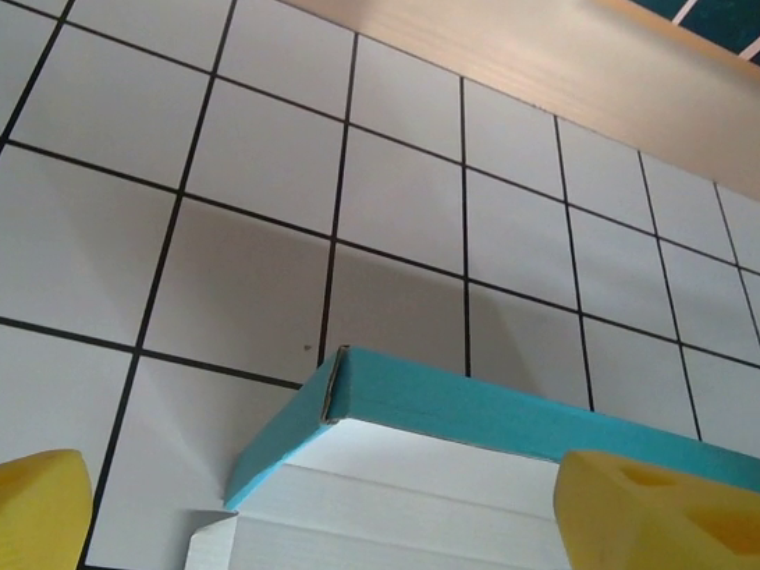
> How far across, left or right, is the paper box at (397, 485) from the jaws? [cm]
Right by 4.3 cm
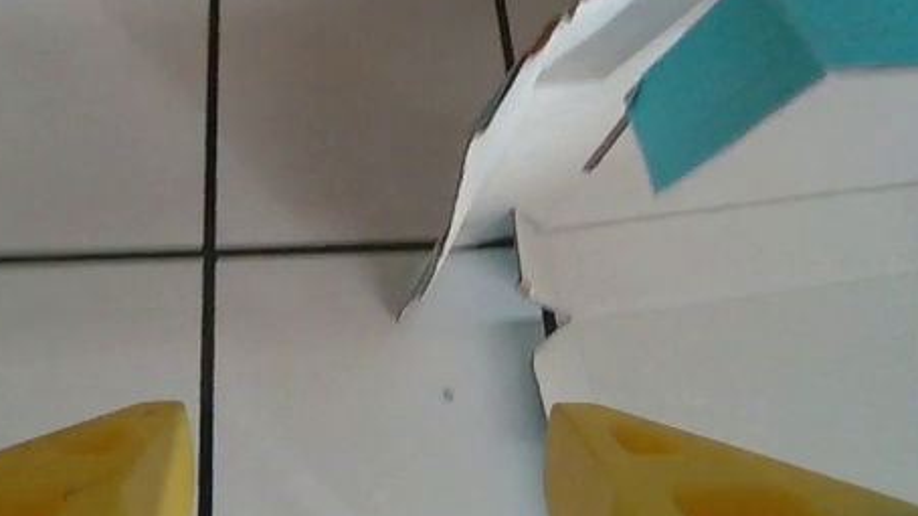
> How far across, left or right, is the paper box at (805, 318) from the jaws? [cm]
Right by 13.4 cm
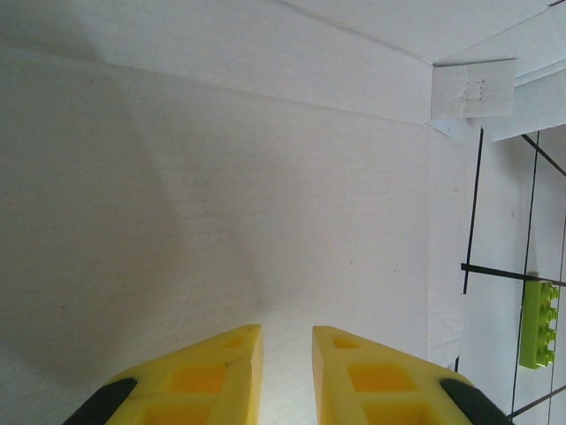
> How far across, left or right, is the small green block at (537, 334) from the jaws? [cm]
Right by 18.6 cm
